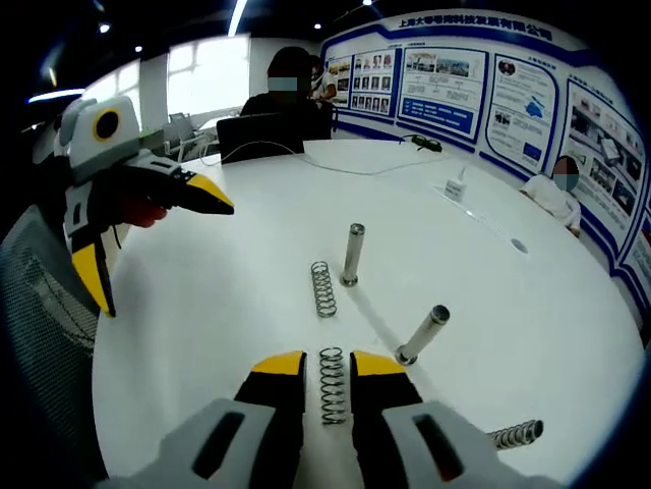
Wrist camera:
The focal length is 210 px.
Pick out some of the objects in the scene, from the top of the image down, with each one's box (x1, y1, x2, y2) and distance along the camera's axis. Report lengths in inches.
- black laptop: [217, 113, 304, 164], 18.1 in
- gray mesh chair: [165, 113, 209, 163], 57.9 in
- white plastic bottle: [445, 167, 466, 203], 13.8 in
- silver metal pin: [340, 223, 365, 287], 7.3 in
- metal coil spring: [310, 261, 337, 318], 6.8 in
- silver metal pin: [396, 305, 450, 365], 5.0 in
- metal coil spring: [319, 347, 346, 425], 5.3 in

